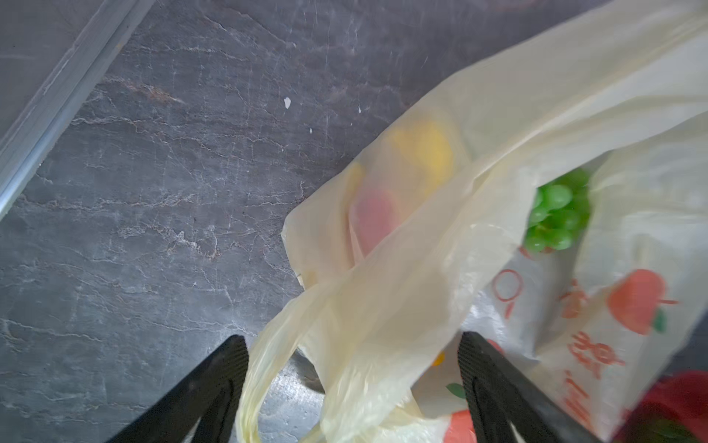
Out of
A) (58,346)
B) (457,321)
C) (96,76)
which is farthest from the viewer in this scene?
(96,76)

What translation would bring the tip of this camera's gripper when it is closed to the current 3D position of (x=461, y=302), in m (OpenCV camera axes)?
(0.047, -0.014, 0.014)

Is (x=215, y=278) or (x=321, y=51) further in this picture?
(x=321, y=51)

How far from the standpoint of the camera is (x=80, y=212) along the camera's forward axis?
0.209 meters

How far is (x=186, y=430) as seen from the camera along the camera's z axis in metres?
0.064

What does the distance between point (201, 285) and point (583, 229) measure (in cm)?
33.8

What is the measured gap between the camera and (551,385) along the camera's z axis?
0.737 ft

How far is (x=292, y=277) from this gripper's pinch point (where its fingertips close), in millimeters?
145

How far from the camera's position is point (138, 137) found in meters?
0.221

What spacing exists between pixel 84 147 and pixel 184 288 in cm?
14.3

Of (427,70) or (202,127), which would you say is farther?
(427,70)

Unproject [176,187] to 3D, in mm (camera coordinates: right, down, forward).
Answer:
(-159, -19, 221)

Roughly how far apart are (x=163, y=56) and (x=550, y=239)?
0.390 m

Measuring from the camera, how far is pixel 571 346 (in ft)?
0.710

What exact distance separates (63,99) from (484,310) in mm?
430

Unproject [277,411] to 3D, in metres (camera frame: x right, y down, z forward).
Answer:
(-0.066, 0.162, 0.215)

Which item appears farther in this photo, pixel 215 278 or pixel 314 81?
pixel 314 81

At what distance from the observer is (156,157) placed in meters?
0.221

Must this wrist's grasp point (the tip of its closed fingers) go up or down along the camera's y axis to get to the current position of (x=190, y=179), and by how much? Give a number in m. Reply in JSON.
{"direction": "up", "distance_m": 0.077}

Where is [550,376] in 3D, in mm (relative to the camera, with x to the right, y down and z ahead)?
(180, 143, 228)

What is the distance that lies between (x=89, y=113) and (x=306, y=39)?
0.206 meters

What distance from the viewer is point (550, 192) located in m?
0.208

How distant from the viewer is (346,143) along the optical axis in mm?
247

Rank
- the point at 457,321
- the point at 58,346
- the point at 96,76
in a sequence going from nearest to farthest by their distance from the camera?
the point at 457,321 < the point at 58,346 < the point at 96,76

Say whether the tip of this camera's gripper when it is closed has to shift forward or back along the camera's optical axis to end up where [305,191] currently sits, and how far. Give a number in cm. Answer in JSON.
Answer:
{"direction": "forward", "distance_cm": 14.3}

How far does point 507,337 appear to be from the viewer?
251 mm

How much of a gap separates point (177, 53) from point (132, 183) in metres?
0.120
